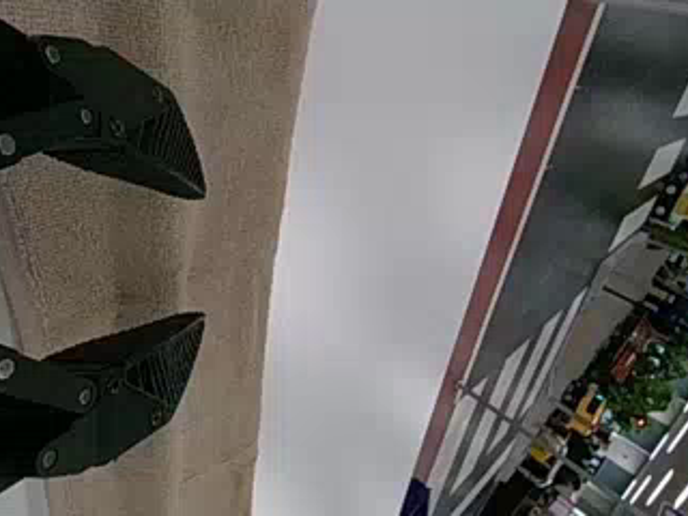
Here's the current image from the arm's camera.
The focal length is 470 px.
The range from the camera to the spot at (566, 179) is 353 cm.
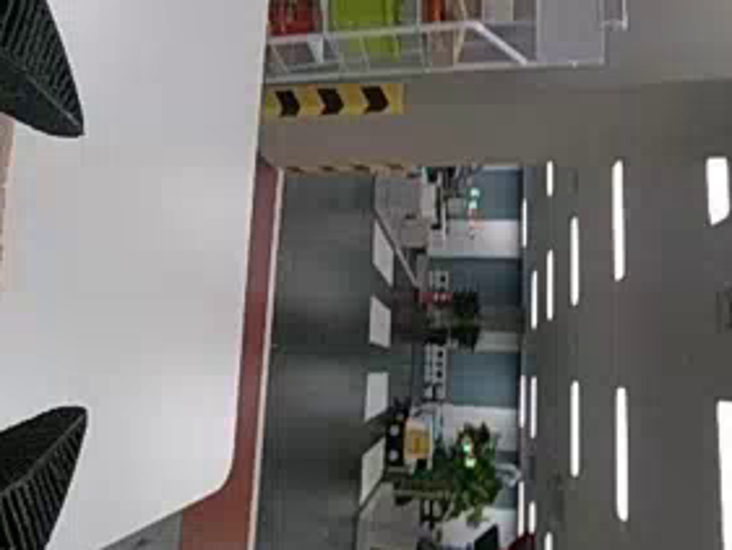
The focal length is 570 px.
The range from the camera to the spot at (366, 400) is 683 cm.
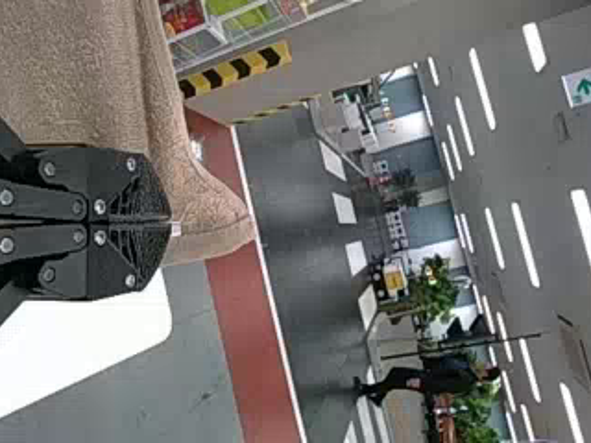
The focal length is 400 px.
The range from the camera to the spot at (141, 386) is 169 cm.
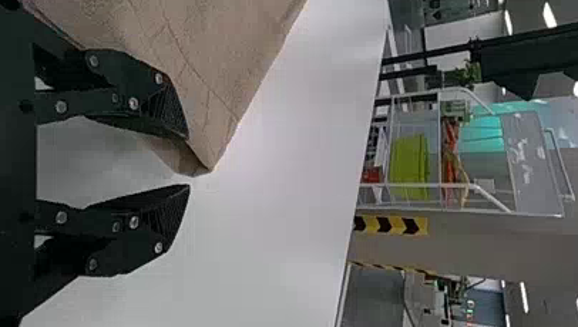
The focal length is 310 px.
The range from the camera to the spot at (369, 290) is 377 cm.
